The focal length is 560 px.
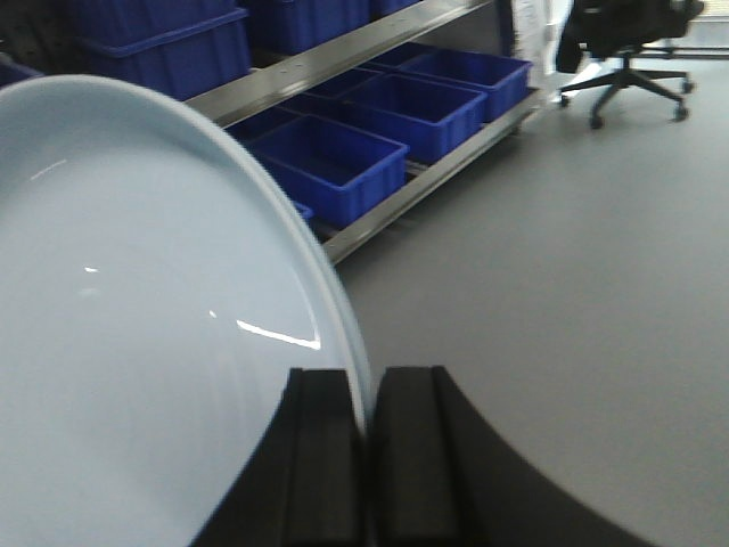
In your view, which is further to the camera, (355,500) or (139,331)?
(139,331)

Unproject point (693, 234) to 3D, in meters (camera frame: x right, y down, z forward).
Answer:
(1.069, -0.065, 1.835)

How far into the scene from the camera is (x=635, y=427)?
127.5 cm

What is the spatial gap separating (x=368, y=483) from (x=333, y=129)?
2.20 m

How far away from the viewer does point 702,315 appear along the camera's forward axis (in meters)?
1.53

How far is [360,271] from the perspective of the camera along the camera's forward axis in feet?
6.72

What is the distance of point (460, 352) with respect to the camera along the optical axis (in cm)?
158.8

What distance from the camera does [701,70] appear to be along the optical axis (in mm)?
3053

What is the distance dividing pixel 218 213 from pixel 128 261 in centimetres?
3.4

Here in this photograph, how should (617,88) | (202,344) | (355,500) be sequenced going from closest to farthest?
1. (355,500)
2. (202,344)
3. (617,88)

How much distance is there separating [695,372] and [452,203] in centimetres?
117.9

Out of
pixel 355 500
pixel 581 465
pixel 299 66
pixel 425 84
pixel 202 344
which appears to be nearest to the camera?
pixel 355 500

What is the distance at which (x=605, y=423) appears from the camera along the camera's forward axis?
1.30 meters

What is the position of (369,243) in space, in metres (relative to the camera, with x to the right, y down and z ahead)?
(0.026, -0.044, 2.207)

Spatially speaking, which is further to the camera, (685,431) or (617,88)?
(617,88)

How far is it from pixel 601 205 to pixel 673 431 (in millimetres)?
1041

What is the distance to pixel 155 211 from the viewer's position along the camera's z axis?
0.616 feet

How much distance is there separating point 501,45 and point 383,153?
1154 millimetres

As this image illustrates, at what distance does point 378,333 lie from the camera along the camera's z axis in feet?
5.68

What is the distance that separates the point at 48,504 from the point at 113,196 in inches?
4.18

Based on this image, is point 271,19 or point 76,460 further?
point 271,19

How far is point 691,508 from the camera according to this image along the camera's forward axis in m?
1.10

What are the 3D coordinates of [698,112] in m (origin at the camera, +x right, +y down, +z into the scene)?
(1.542, -0.654, 2.603)
